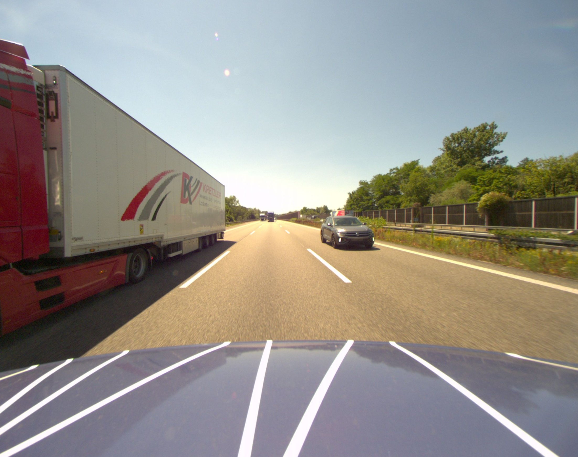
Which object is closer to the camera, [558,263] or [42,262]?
[42,262]

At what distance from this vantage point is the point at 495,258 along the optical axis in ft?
25.7

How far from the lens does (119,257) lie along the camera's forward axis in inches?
219

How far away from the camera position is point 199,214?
421 inches

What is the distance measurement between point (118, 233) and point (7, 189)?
7.12ft

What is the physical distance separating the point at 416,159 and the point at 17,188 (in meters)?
74.5

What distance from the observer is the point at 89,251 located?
4.03 meters

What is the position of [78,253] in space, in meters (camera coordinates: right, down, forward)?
(-3.58, 0.42, 3.78)

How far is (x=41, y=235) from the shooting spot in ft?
10.4

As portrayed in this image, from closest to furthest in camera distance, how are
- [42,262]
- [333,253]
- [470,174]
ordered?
[42,262], [333,253], [470,174]

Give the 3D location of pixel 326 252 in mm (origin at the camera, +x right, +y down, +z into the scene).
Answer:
(1664, 1079, 11172)

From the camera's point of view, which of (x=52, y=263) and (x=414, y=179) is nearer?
(x=52, y=263)

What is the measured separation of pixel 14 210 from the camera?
280 centimetres

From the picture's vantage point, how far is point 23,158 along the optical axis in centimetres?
291

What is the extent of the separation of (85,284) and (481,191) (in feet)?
156

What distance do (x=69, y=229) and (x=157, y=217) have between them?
2919mm

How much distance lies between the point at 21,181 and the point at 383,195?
71.8m

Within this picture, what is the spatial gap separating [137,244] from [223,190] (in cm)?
1133

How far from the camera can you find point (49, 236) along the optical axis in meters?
3.29

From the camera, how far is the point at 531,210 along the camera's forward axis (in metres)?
29.0

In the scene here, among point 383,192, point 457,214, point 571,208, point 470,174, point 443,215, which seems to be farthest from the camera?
point 383,192

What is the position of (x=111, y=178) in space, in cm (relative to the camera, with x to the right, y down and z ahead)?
(-367, -103, 459)

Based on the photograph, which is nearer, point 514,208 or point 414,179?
point 514,208
